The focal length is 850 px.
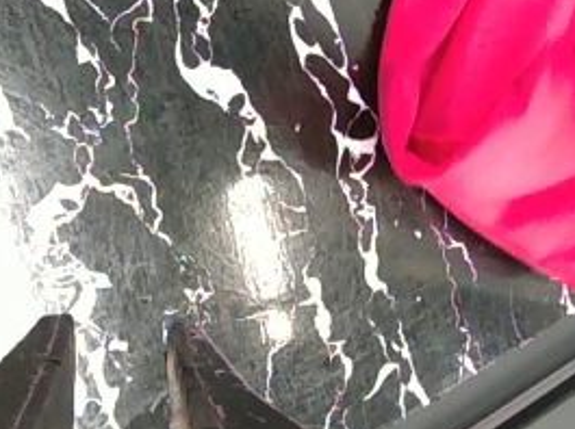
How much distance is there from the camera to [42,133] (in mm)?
281

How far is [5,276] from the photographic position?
0.277 meters

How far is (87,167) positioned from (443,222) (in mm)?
184

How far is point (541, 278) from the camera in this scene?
45.9 centimetres

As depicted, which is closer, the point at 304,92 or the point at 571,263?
the point at 304,92

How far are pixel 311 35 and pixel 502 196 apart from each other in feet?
0.387

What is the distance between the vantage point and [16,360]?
0.118 meters

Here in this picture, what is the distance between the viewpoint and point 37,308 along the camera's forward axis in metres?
0.285

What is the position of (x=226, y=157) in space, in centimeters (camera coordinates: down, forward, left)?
(-2.2, 33.1, 2.4)

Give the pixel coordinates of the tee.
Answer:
(567, 40)

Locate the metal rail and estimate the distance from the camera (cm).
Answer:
(567, 360), 49.0 cm

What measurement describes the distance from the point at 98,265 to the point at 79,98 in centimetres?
6.0

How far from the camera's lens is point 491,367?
1.458 feet

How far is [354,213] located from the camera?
375 mm

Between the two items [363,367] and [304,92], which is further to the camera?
[363,367]

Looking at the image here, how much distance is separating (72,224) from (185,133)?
0.057 meters

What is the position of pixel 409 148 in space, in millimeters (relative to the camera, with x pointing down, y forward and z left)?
(-28, 382, -51)

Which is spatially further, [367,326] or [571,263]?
[571,263]

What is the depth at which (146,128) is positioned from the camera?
0.307 meters
